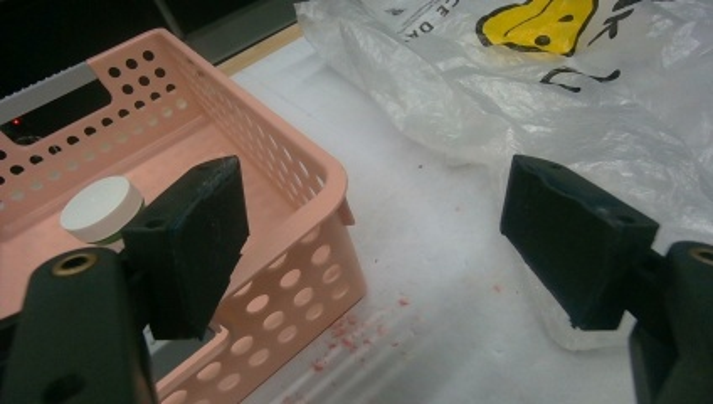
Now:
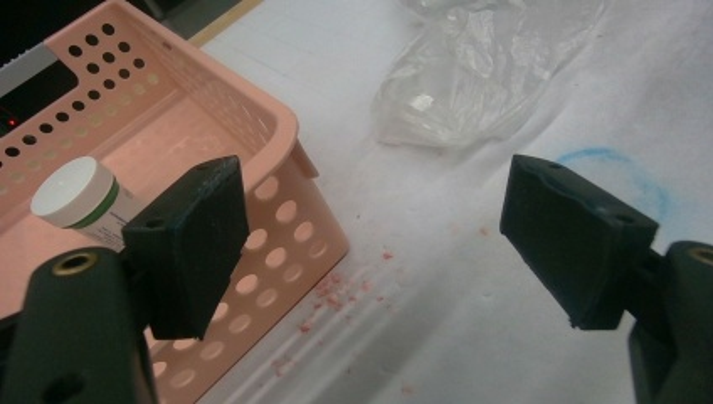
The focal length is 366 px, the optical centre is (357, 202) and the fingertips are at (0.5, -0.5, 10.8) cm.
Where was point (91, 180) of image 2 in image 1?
[123, 200]
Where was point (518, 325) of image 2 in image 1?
[529, 384]
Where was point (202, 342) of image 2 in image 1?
[222, 374]
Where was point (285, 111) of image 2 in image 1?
[332, 161]
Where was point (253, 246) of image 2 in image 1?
[286, 284]
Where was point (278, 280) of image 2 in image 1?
[300, 317]
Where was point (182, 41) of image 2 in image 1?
[215, 70]
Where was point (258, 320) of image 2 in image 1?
[275, 355]
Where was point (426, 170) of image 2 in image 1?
[444, 223]
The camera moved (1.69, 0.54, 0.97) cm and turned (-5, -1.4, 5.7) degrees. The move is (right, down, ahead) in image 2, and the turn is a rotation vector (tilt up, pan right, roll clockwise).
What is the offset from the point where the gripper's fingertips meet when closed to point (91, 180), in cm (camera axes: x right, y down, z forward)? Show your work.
Same point in image 1: (123, 200)
Lens distortion: small
Without the rotation = (123, 200) rotated by (5, 1.4, -5.7) degrees = (134, 191)
Shift in x = 134 − 91 = 43 px
Pixels from centre = 134 − 357 = -223 px
Depth = (focal length × move right − pixels from centre × move ahead) ÷ shift = (366 × 1.69 − (-223) × 0.97) ÷ 43 = (618.54 − (-216.31)) ÷ 43 = 834.85 ÷ 43 = 19.4 cm
Right of the camera = (x − centre x) × depth ÷ focal length = (91 − 357) × 19.4 ÷ 366 = -14.1 cm
Down from the camera = (y − centre y) × depth ÷ focal length = (180 − 202) × 19.4 ÷ 366 = -1.2 cm
From the fingertips = (right, down, depth) − fingertips = (-14.1, -1.2, 19.4) − (0.5, -0.5, 10.8) = (-14.6, -0.7, 8.6) cm
If I closed now, would that point be between the fingertips? no
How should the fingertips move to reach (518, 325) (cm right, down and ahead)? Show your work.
Same point in image 1: (529, 384)
Lens distortion: small
Without the rotation = (529, 384) rotated by (5, 1.4, -5.7) degrees = (549, 330)
Shift in x = 549 − 518 = 31 px
Pixels from centre = 549 − 357 = 192 px
Depth = (focal length × move right − pixels from centre × move ahead) ÷ shift = (366 × 1.69 − 192 × 0.97) ÷ 31 = (618.54 − 186.24) ÷ 31 = 432.3 ÷ 31 = 13.9 cm
Right of the camera = (x − centre x) × depth ÷ focal length = (518 − 357) × 13.9 ÷ 366 = 6.1 cm
Down from the camera = (y − centre y) × depth ÷ focal length = (325 − 202) × 13.9 ÷ 366 = 4.7 cm
From the fingertips = (right, down, depth) − fingertips = (6.1, 4.7, 13.9) − (0.5, -0.5, 10.8) = (5.6, 5.2, 3.1) cm
If I closed now, would that point be between the fingertips? no
